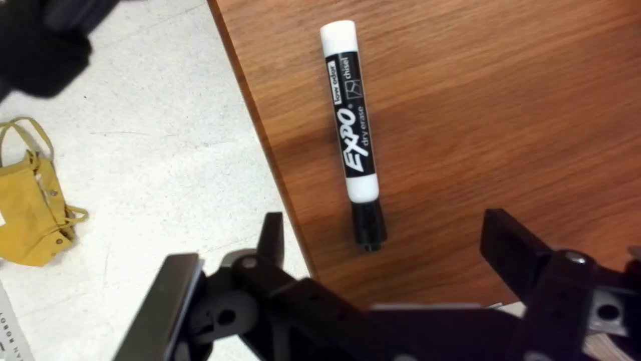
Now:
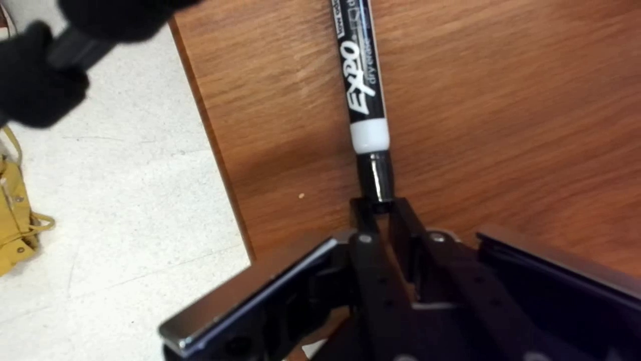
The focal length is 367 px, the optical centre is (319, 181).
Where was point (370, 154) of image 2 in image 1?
moved
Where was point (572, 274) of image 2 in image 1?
on the gripper
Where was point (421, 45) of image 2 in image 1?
[465, 86]
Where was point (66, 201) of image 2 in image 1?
[97, 194]
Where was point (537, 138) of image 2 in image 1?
[570, 167]
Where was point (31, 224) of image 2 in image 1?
[66, 217]
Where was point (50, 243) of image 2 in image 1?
[85, 234]
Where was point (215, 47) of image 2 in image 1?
[278, 92]
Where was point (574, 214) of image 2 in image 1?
[603, 233]
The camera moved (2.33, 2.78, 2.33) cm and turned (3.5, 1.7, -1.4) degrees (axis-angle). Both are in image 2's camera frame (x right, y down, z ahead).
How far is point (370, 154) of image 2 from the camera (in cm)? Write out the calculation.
Match in image 1: it moved, so can't triangulate
Depth ≈ 16.3 cm
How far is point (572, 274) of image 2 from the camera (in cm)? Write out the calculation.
Match in image 1: it moves with the camera, so can't triangulate
Depth ≈ 10.1 cm
